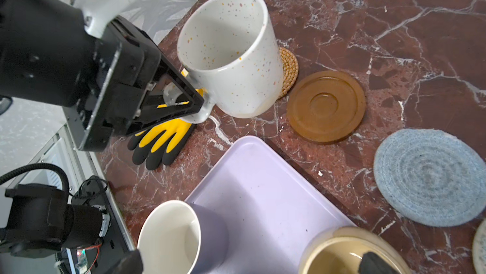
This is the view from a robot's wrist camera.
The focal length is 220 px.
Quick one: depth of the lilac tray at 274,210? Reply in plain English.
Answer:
0.306 metres, roughly.
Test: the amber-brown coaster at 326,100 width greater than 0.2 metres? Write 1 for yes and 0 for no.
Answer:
0
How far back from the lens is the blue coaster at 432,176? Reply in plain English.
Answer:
0.251 metres or so.
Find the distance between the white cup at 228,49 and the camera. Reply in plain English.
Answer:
About 0.263 metres.
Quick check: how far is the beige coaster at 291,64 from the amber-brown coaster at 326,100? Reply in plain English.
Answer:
Estimated: 0.088 metres.
